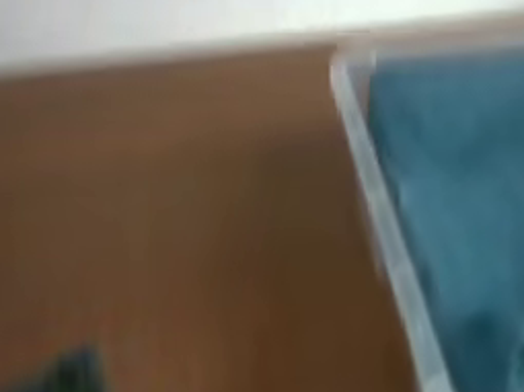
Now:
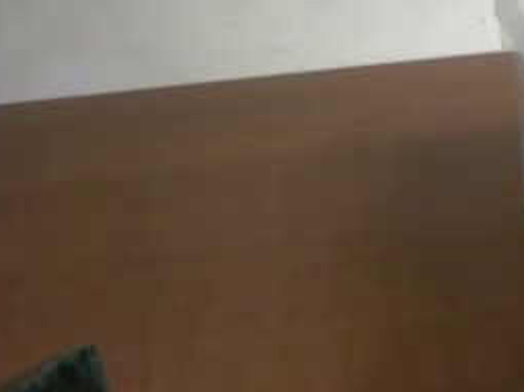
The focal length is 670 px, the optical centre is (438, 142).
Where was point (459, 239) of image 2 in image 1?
[304, 243]
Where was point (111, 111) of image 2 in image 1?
out of view
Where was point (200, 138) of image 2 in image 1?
[67, 132]
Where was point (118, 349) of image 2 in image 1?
[16, 359]
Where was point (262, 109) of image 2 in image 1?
[125, 98]
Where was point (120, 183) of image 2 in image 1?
out of view
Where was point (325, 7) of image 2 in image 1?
out of view
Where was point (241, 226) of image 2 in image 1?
[115, 233]
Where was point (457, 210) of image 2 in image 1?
[303, 213]
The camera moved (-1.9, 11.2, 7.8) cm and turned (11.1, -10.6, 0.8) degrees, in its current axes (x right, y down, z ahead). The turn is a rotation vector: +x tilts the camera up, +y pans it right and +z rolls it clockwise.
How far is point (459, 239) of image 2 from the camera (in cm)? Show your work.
In image 1: (304, 243)
Lens distortion: small
Corrected for the turn = (304, 243) rotated by (-11.1, 10.6, -0.8) degrees = (429, 379)
Parallax in y = 379 - 239 = 140 px
Pixels from centre = 379 - 142 = 237 px
Depth = (focal length × move down - pixels from centre × move ahead) / parallax = (670 × 11.2 - 237 × 7.8) / 140 = (7504 - 1848.6) / 140 = 5655.4 / 140 = 40.4 cm
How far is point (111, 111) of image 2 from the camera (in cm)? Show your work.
In image 1: out of view, so can't triangulate
Depth by eye ≈ 56.8 cm
